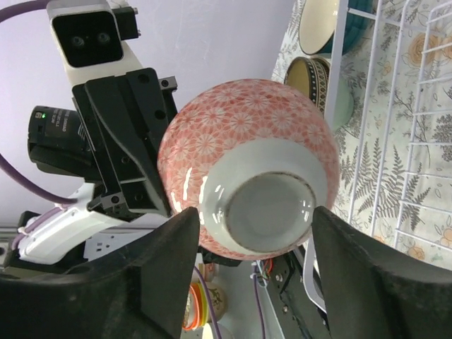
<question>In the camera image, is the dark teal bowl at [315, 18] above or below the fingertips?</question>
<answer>above</answer>
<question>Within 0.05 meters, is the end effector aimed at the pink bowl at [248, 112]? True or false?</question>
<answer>true</answer>
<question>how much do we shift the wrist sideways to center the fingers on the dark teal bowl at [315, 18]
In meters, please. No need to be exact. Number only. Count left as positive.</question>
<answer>-0.09</answer>
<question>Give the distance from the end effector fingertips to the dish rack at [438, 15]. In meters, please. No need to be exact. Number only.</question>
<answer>0.31</answer>
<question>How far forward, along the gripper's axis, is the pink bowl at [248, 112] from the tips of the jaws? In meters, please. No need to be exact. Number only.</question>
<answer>0.04</answer>
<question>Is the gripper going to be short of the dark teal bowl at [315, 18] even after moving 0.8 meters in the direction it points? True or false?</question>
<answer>false</answer>
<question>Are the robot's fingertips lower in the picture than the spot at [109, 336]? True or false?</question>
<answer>false</answer>
